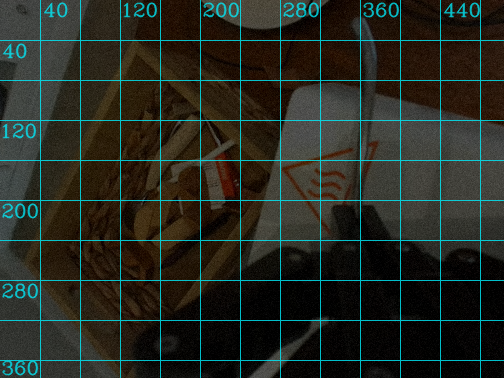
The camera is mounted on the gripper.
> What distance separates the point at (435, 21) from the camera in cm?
About 34.2 cm
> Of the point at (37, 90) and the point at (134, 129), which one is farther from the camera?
The point at (37, 90)
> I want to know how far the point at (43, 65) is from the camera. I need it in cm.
About 153.7 cm
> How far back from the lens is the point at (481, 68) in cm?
About 33.0 cm
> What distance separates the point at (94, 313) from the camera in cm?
About 46.3 cm
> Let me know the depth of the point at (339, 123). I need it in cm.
About 19.3 cm
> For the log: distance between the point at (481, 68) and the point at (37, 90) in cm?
About 164.8 cm
